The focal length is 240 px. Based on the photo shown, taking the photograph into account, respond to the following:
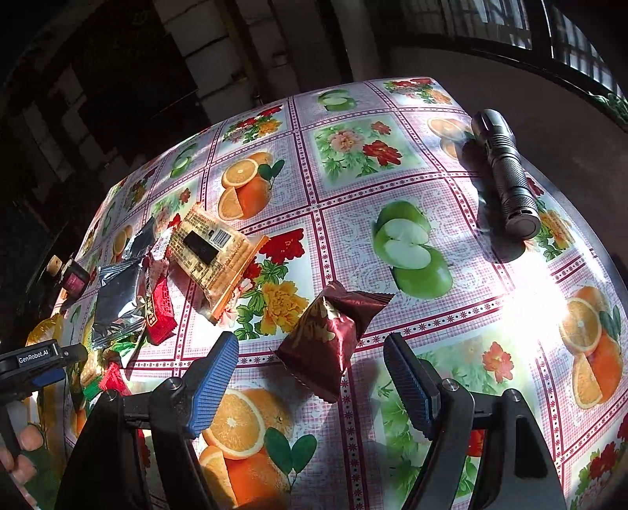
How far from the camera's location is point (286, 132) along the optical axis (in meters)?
0.259

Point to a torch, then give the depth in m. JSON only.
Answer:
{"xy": [506, 173], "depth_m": 0.139}

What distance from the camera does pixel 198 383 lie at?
73 millimetres

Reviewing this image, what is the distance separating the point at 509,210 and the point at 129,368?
35.1 centimetres

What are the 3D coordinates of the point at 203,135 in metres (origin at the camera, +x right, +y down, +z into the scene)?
(-0.186, -0.235, 0.342)

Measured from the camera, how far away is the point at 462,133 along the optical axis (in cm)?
20.7

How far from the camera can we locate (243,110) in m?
1.812

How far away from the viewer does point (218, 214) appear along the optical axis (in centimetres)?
23.8

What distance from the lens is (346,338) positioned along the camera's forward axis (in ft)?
0.374

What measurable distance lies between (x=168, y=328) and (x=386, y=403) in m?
0.167

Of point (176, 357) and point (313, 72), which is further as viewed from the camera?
point (313, 72)

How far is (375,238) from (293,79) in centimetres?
208.5

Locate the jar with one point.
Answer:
[73,277]

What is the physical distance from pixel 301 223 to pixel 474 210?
15.0 cm

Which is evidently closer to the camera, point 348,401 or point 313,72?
point 348,401

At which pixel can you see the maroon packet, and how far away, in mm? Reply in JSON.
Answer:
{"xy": [332, 337], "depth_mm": 113}

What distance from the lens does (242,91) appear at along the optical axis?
1.649 meters

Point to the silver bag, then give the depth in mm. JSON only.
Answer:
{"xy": [118, 302], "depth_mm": 161}

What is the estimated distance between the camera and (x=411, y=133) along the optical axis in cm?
21.3

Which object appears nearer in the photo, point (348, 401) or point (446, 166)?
point (348, 401)

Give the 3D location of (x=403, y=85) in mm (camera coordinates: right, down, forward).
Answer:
(138, -275, 259)
